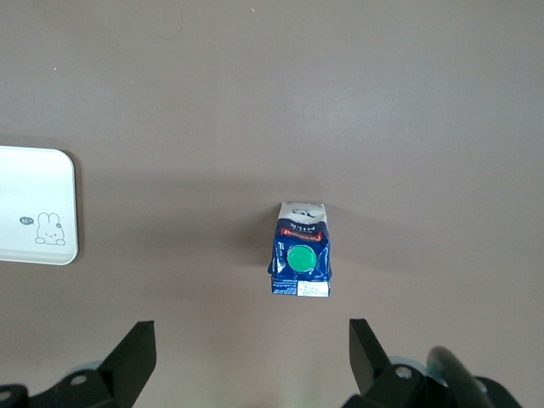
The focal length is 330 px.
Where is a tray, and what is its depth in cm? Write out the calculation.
Position in the image: (34, 206)
Endpoints: (39, 149), (39, 263)
Apparent size = 263 - 149 = 114 px
Real size ≈ 22.0 cm
Distance = focal length × real size / apparent size = 330 × 22.0 / 114 = 63.7 cm
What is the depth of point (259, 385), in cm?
66.4
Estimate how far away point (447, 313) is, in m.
0.61
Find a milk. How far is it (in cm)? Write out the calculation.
Position in the image: (301, 252)
Endpoints: (273, 249), (329, 249)
Apparent size = 329 - 273 = 56 px
Real size ≈ 6.8 cm
Distance = focal length × real size / apparent size = 330 × 6.8 / 56 = 40.1 cm
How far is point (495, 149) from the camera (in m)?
0.55
